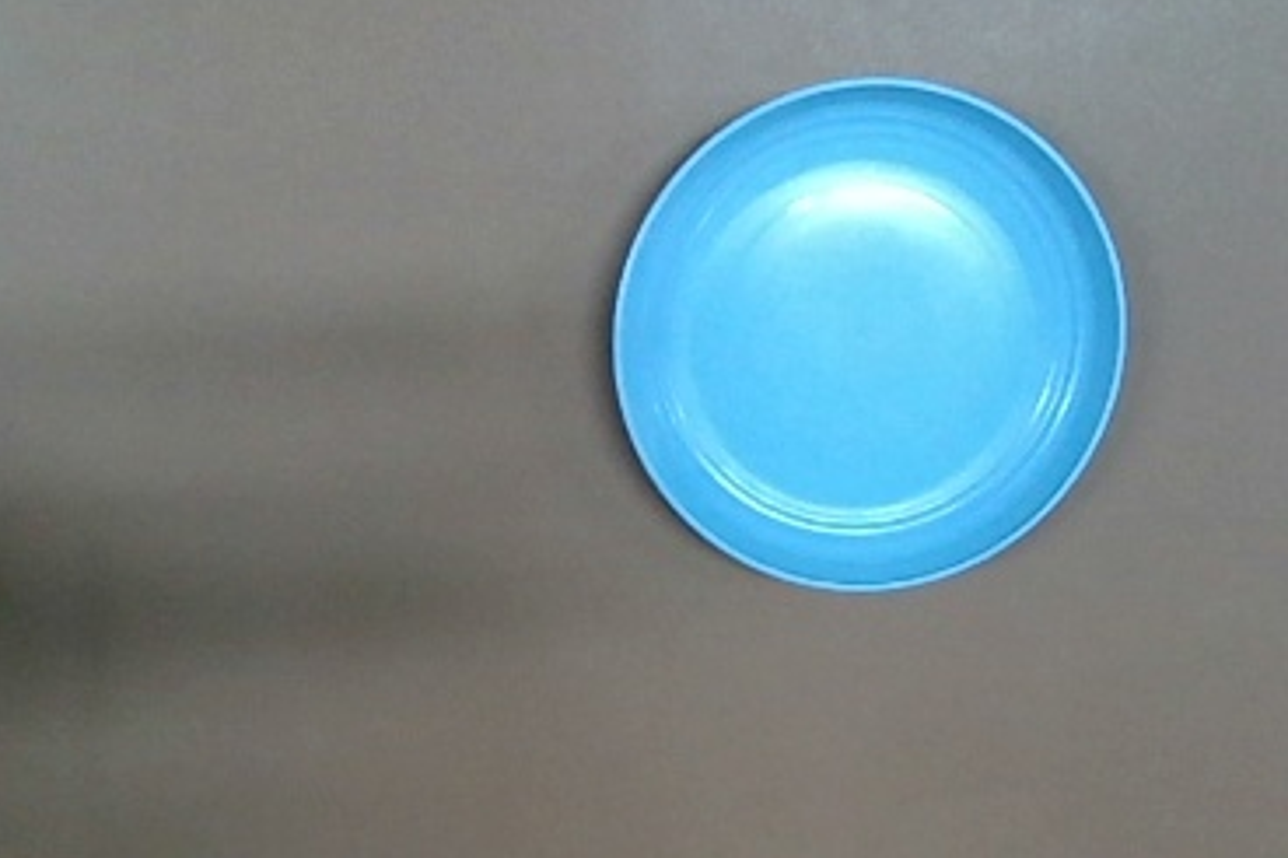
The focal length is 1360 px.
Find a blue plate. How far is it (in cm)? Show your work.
Location: (873, 334)
Opposite edges: (614, 336), (1125, 336)
Apparent size = 1125 - 614 = 511 px
Physical size ≈ 19.7 cm
Distance from the camera = focal length × physical size / apparent size = 1360 × 19.7 / 511 = 52.4 cm
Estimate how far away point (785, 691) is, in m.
0.59
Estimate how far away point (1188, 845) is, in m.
0.61
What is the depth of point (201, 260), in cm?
52.7
